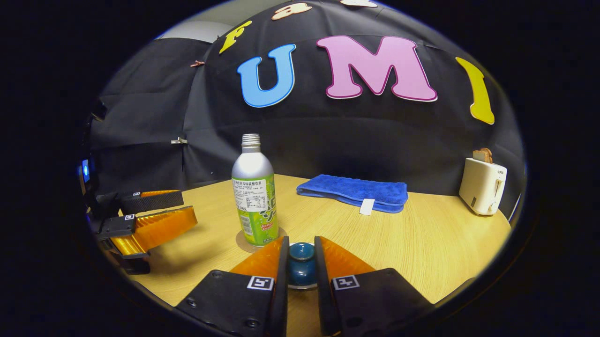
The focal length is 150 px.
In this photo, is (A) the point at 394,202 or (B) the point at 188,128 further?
(B) the point at 188,128

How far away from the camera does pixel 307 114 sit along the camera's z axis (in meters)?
0.522

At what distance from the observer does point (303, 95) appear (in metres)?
0.495

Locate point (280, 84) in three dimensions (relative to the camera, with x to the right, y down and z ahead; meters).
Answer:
(-0.087, -0.413, 0.517)

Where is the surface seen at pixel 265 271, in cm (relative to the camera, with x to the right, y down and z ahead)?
(-2.3, 7.4, 7.6)

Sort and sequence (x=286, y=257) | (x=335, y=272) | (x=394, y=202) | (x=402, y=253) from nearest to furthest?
(x=335, y=272), (x=286, y=257), (x=402, y=253), (x=394, y=202)

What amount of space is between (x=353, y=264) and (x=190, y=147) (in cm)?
128.8

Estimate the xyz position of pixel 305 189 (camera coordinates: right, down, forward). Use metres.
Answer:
(0.013, 0.063, 0.478)

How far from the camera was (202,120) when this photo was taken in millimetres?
914

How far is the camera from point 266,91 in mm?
564

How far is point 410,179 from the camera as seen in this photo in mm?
407

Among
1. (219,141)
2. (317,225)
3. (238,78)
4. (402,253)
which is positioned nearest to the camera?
(402,253)

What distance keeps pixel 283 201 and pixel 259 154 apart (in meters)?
0.269

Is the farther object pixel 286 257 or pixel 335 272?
pixel 286 257

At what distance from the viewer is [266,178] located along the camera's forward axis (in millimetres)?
191

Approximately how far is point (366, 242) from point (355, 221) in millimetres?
82

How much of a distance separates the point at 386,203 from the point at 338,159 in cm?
25.9

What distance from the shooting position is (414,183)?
40.2 cm

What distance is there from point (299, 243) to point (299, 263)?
2.4 cm

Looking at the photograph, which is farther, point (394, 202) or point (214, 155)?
point (214, 155)

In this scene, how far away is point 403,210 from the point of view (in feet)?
1.032

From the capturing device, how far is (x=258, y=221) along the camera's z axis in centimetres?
19.6
